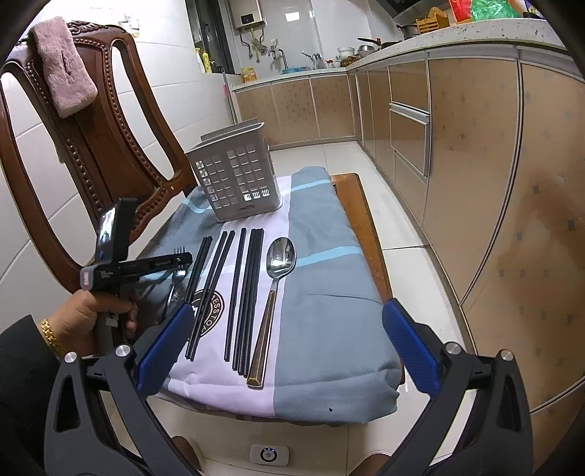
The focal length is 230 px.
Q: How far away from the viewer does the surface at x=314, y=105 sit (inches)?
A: About 76.7 inches from the camera.
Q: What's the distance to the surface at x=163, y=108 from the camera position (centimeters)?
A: It's 93.4 centimeters away.
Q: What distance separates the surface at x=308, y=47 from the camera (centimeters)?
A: About 187.1 centimeters.
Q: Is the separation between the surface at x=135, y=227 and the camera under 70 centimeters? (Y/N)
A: Y
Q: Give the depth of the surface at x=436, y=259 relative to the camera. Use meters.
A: Around 0.755 meters.
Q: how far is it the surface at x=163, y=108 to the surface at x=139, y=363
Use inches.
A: Best guess: 51.5 inches.
